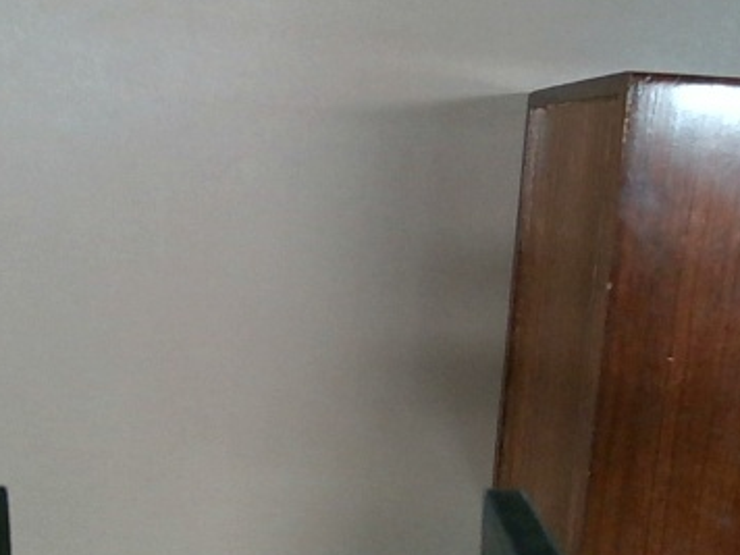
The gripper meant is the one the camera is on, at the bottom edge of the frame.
What distance separates the block at <730, 400> from the camera? -> Depth: 43.4 cm.
is the block at <730, 400> on the gripper's right side
Reply YES or NO. -> YES
